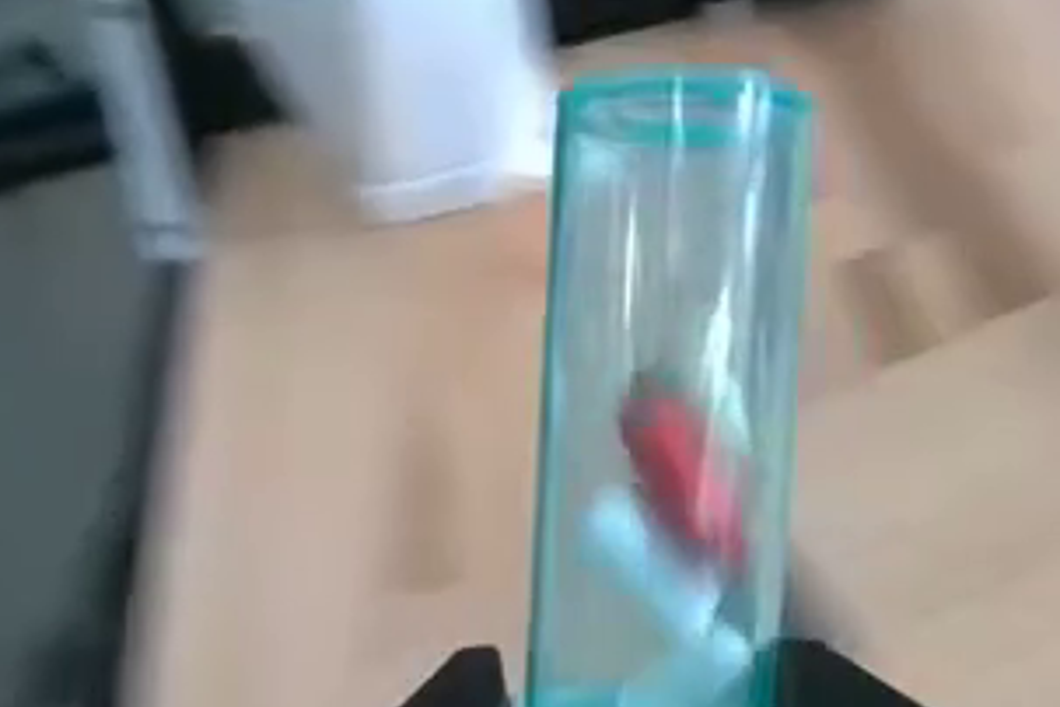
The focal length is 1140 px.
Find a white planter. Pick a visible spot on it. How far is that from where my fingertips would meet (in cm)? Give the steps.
Where the fingertips would meet: pixel (650, 688), depth: about 10.9 cm
White planter: pixel (397, 54), depth: about 50.0 cm
Ahead = object depth - fingertip depth = 50.0 - 10.9 = 39.1 cm
Right of the fingertips: about -7.4 cm
Down from the fingertips: about -21.3 cm
Total distance = sqrt(ahead^2 + right^2 + down^2) = sqrt(39.1^2 + (-7.4)^2 + (-21.3)^2) = 45.1 cm
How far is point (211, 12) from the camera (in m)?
0.629
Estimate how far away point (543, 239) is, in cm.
55.6
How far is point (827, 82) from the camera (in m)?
0.578
